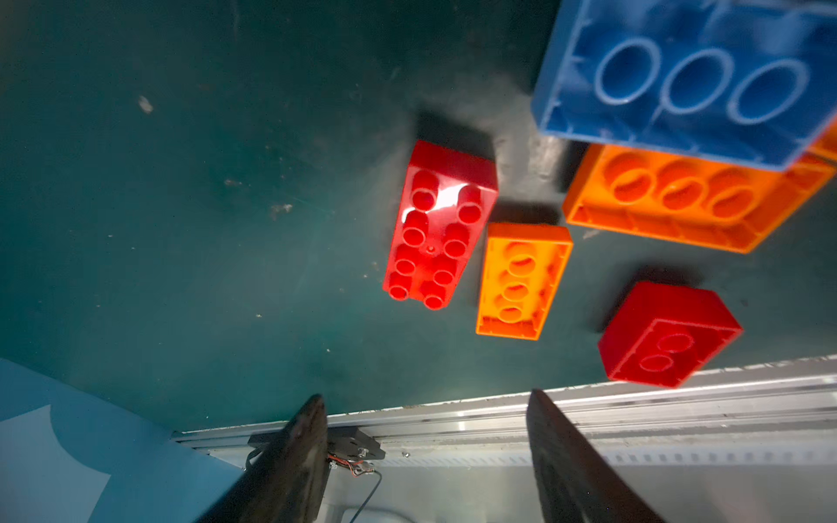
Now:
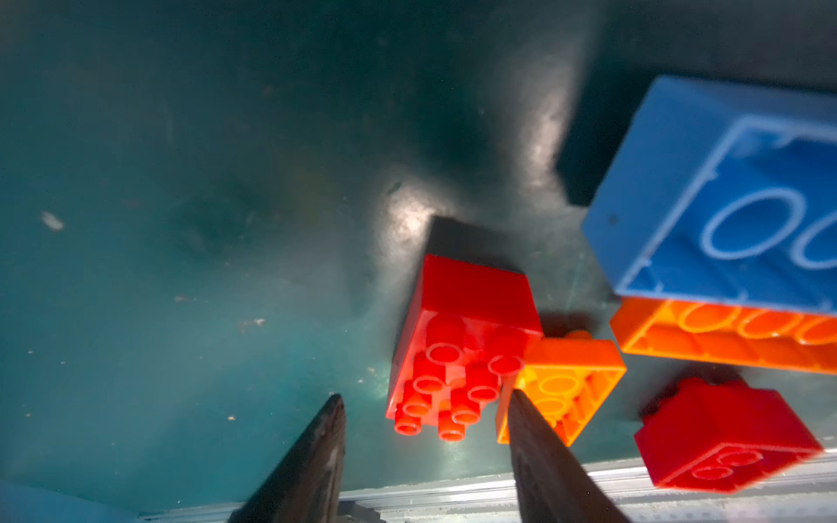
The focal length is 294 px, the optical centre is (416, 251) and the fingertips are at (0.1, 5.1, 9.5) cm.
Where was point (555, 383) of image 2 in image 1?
[520, 266]
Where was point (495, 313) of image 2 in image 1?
[464, 175]
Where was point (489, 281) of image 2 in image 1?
[465, 163]
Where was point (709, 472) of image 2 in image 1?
[652, 362]
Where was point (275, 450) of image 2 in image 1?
[291, 354]
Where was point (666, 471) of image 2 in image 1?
[615, 361]
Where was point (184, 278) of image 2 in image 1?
[234, 161]
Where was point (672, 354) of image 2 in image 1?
[607, 227]
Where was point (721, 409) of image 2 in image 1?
[660, 298]
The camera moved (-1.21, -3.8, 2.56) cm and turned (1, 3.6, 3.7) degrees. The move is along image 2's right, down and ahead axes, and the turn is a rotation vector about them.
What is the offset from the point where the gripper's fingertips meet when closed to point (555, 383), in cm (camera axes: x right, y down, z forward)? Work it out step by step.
Match in image 1: (520, 266)
Lens distortion: small
Corrected for the turn = (520, 266) rotated by (-1, -3.6, -3.7) degrees = (501, 265)
Parallax in y = 265 − 383 = -118 px
Pixels from centre = 265 − 251 = 14 px
Depth = (focal length × move down − pixels from centre × move ahead) ÷ parallax = (294 × (-3.8) − 14 × 2.56) ÷ (-118) = (-1117.2 − 35.84) ÷ (-118) = -1153.04 ÷ (-118) = 9.8 cm
Right of the camera ≈ 4.7 cm
Down from the camera ≈ 4.1 cm
Offset = (right, down, depth) − fingertips = (4.7, 4.1, 9.8) − (0.1, 5.1, 9.5) = (4.6, -1.0, 0.3) cm
Between the fingers? maybe
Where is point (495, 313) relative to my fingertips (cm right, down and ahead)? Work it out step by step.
Match in image 1: (464, 175)
Lens distortion: small
Corrected for the turn = (464, 175) rotated by (-1, -3.6, -3.7) degrees = (440, 179)
Parallax in y = 179 − 313 = -134 px
Pixels from centre = 179 − 251 = -72 px
Depth = (focal length × move down − pixels from centre × move ahead) ÷ parallax = (294 × (-3.8) − (-72) × 2.56) ÷ (-134) = (-1117.2 − (-184.32)) ÷ (-134) = -932.88 ÷ (-134) = 7.0 cm
Right of the camera = (x − centre x) × depth ÷ focal length = (495 − 416) × 7.0 ÷ 294 = 1.9 cm
Down from the camera = (y − centre y) × depth ÷ focal length = (313 − 251) × 7.0 ÷ 294 = 1.5 cm
Offset = (right, down, depth) − fingertips = (1.9, 1.5, 7.0) − (0.1, 5.1, 9.5) = (1.8, -3.6, -2.5) cm
Between the fingers? no
